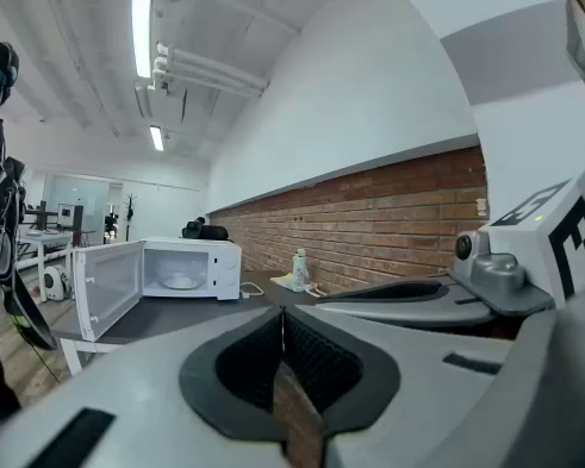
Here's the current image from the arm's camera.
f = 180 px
distance camera the spot at pixel 279,143
1. 30.4 inches
2. 55.3 inches
3. 183.9 inches
4. 100.9 inches
2
distance camera the spot at pixel 256,178
1. 70.0 inches
2. 33.8 inches
3. 16.3 inches
1
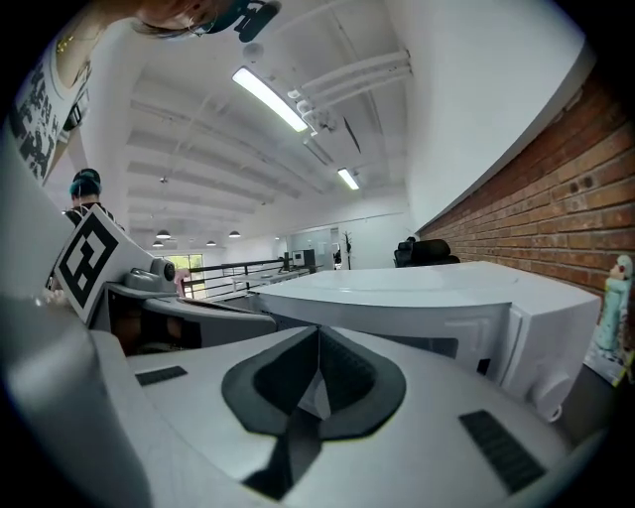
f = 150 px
distance camera the spot at pixel 375,166
1. 134.9 inches
2. 203.1 inches
1
distance camera the spot at pixel 285,154
1. 120.7 inches
2. 186.8 inches
3. 289.0 inches
4. 447.2 inches
1
